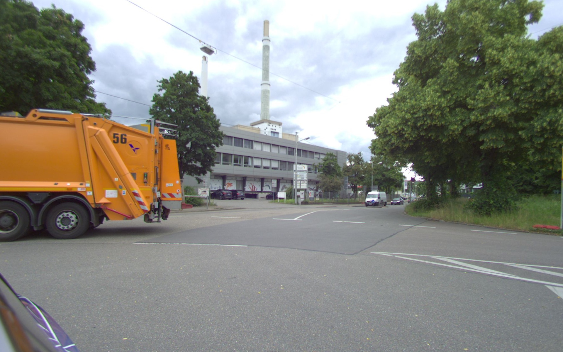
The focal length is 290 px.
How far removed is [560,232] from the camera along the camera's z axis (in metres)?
11.7

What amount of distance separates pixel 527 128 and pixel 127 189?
1856cm

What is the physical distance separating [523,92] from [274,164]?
49.3 m

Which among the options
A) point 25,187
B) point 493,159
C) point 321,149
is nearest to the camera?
point 25,187

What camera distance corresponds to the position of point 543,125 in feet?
40.7

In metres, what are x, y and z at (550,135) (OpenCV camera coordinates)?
(11.72, -1.66, 12.54)

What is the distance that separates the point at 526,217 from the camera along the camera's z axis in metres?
13.7

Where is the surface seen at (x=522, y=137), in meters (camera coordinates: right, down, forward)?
(11.60, -1.73, 13.84)

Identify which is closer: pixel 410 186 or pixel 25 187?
pixel 25 187

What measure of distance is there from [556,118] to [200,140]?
1014 inches

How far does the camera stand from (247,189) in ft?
193

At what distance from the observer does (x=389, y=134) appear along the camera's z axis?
18.2 meters

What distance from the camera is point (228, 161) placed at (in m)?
53.4

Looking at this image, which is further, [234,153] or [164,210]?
[234,153]

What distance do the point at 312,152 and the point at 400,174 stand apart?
22.6 meters

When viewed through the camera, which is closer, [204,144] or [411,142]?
[411,142]

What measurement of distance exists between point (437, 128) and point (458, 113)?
140 centimetres

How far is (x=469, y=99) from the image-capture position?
1400cm

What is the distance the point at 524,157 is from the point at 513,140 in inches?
104

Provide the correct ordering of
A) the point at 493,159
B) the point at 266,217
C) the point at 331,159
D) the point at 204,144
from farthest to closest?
1. the point at 331,159
2. the point at 204,144
3. the point at 493,159
4. the point at 266,217

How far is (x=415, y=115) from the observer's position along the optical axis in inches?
620

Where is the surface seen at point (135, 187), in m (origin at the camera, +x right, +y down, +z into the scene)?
(-4.09, 0.34, 8.48)

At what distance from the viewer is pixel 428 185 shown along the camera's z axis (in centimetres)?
2572
